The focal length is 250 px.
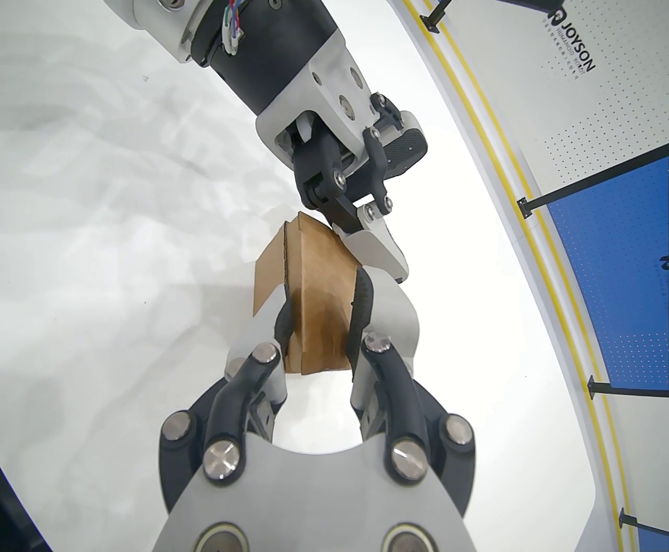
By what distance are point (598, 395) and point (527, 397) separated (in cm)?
218.8

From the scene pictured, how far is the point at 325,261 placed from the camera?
138 mm

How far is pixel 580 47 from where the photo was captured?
125.6cm

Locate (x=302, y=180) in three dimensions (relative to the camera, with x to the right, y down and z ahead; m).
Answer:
(-0.012, -0.045, 0.120)

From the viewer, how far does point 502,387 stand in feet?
1.111

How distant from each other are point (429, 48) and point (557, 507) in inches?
93.85

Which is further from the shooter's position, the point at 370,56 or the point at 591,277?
the point at 591,277

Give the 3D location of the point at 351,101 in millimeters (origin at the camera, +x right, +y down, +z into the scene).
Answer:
(12, -89, 125)

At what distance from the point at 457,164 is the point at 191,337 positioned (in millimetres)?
421

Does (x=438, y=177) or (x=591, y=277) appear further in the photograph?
(x=591, y=277)

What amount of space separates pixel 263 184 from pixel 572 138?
6.974ft

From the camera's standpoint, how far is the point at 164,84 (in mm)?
209

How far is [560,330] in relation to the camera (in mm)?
1659

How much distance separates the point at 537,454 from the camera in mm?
351

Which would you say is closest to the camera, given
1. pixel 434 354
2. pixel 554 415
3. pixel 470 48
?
pixel 434 354

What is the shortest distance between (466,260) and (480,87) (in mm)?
2156

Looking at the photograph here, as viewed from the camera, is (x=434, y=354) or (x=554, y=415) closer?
(x=434, y=354)

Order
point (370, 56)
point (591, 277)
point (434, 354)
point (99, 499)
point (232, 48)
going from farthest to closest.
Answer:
point (591, 277), point (370, 56), point (434, 354), point (99, 499), point (232, 48)

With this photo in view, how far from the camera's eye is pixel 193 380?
0.602ft

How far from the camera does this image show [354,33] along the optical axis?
33.6 cm

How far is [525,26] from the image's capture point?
141.8 cm

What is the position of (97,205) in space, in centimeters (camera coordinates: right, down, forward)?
(-16.6, -5.1, 17.5)

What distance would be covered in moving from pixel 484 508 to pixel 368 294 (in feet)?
1.225
